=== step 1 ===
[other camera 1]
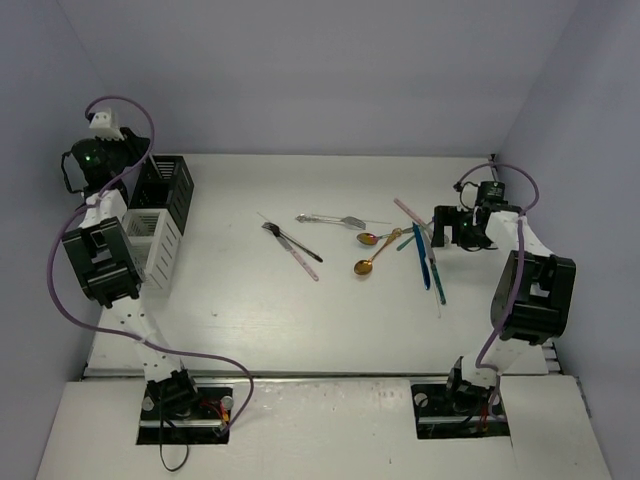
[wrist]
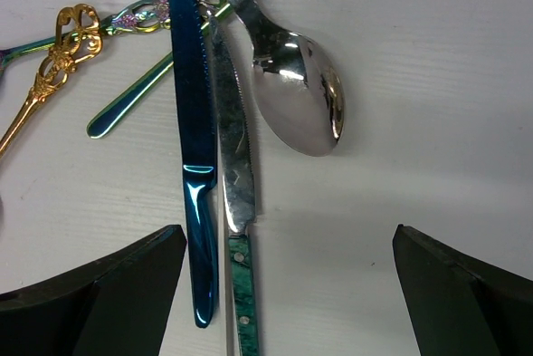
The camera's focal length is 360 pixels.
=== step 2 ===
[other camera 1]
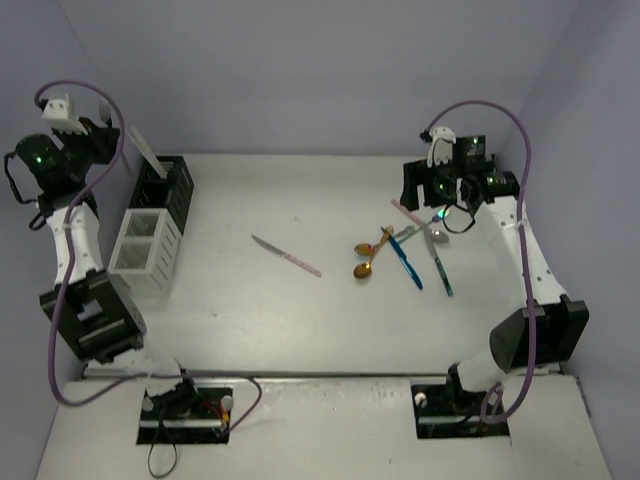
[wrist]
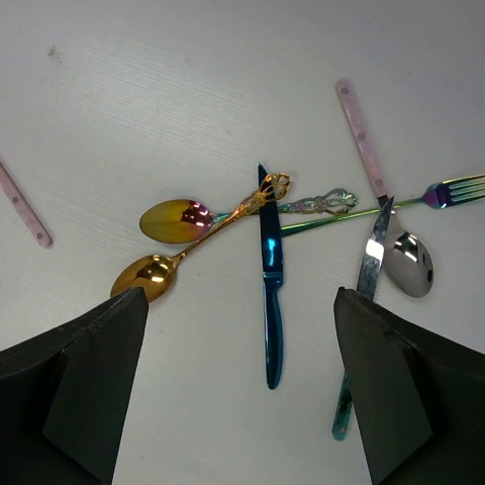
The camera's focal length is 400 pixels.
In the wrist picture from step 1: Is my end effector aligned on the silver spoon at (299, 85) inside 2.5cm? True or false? False.
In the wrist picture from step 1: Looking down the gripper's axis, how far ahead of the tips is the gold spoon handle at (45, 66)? About 9.3cm.
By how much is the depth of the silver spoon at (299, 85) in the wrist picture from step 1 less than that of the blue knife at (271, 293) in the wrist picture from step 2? 22.4cm.
